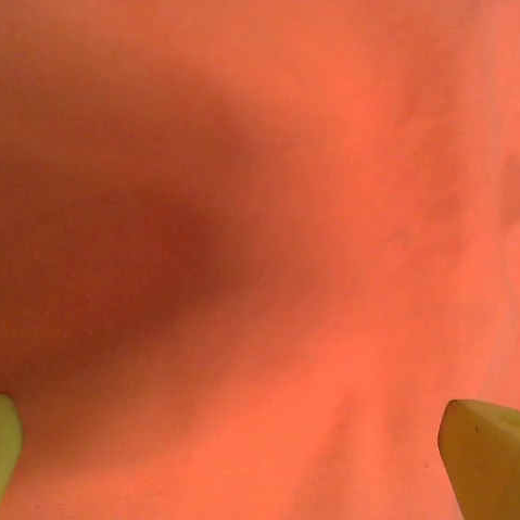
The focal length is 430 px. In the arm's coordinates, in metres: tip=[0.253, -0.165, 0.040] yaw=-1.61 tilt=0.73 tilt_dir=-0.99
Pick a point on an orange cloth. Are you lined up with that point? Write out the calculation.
Orange cloth: at (232, 235)
Going straight down, the gripper lands at: (169, 385)
Error right in the picture ~ 0.020 m
Error up in the picture ~ 0.041 m
Picture right, in the arm's axes = (cos(yaw), sin(yaw)) = (cos(-1.61), sin(-1.61)) = (-0.039, -0.999)
Picture up, in the arm's axes = (-sin(yaw), cos(yaw)) = (0.999, -0.039)
Move = error right * picture right + error up * picture up = 0.020 * (-0.039, -0.999) + 0.041 * (0.999, -0.039) = (0.040, -0.022) m
Target = tip + move = (0.253, -0.165) + (0.040, -0.022) = (0.293, -0.187) m
Distance to move = sqrt(0.040**2 + (-0.022)**2) = 0.046 m
Lined up (within 0.02 m)? 0.046 >= 0.02, so no
